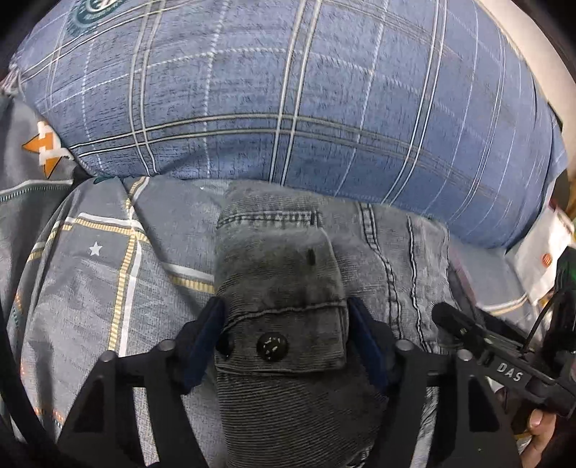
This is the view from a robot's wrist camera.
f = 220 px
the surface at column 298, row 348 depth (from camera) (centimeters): 10.2
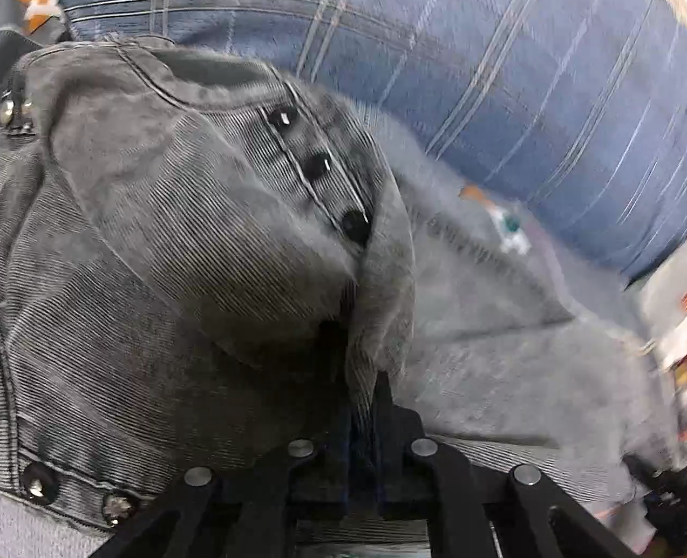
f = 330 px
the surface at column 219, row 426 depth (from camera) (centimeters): 11.8
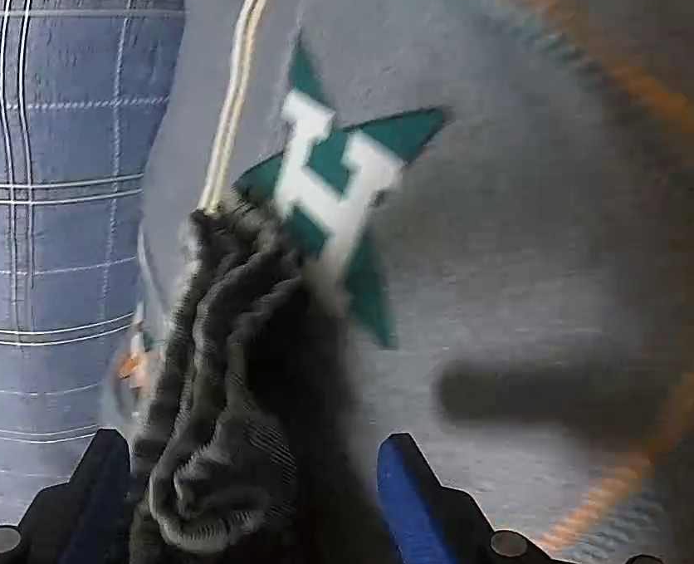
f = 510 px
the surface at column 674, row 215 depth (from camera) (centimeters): 8.7
